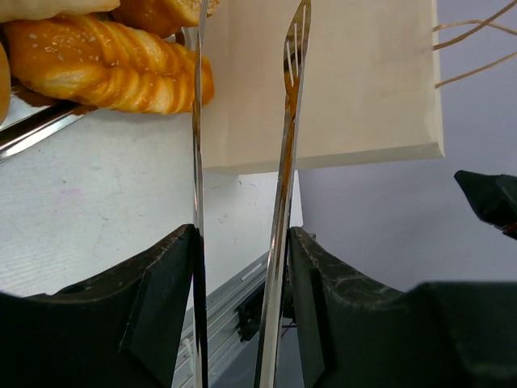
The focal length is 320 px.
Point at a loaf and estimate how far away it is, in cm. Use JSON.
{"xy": [89, 61], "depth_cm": 27.7}
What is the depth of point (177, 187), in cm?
42.9
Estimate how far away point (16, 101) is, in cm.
26.2
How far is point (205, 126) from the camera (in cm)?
45.0
